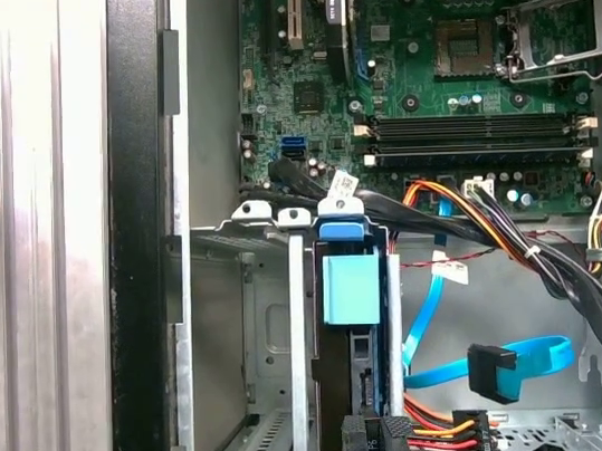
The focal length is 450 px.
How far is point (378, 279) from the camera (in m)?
0.17
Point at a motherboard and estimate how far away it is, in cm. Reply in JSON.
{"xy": [387, 88], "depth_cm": 31.0}
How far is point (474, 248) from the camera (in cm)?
26.9
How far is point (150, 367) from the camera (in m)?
0.15
